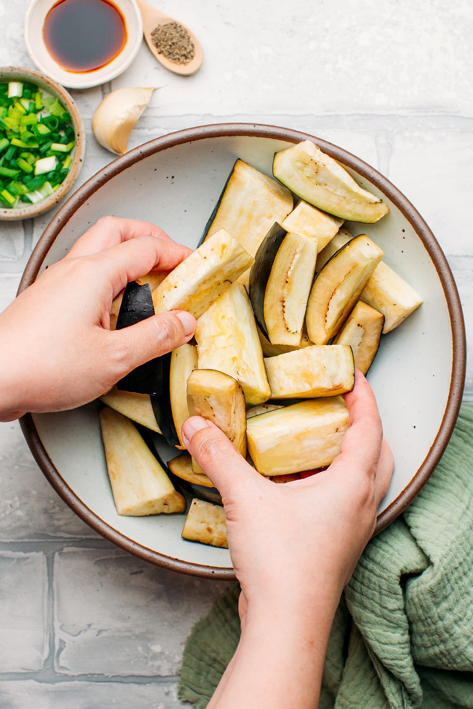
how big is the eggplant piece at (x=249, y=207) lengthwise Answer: about 6.5 cm
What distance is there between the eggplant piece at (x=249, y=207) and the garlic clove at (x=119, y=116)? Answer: about 10.5 cm
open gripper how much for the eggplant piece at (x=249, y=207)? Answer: about 3.8 cm
